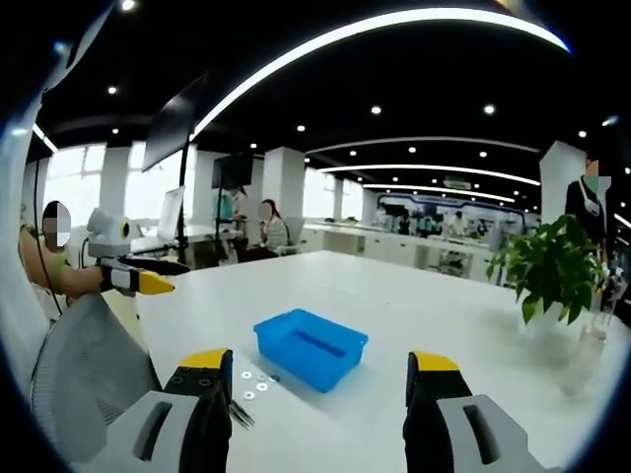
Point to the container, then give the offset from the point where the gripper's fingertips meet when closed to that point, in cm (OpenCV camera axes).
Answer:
[311,347], offset (-1.7, 11.7, 24.0)

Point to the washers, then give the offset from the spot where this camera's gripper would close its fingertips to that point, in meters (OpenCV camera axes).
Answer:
(261, 386), offset (-0.087, 0.136, 0.128)

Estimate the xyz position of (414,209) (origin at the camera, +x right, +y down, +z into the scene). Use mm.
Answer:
(2552, -1150, 4996)

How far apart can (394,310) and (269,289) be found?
0.39 metres

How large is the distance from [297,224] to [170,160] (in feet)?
10.25

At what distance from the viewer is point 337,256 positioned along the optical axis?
1.25 meters

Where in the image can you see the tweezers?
(240, 414)

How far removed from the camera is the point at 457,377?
90 mm

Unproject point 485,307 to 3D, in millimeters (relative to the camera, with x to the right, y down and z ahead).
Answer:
(581, 191, 530)

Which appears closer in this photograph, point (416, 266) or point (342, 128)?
point (416, 266)

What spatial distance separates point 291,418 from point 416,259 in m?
2.77

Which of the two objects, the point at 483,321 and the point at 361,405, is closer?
the point at 361,405

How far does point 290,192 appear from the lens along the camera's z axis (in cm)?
416.3

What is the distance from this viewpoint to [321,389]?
0.831 feet

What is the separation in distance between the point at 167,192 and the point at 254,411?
1.09m

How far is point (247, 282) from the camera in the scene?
70.1cm

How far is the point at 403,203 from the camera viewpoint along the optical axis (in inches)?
202.57

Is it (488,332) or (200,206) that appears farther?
(200,206)

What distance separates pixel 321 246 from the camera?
11.120 ft

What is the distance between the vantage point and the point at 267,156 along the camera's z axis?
4.12 m
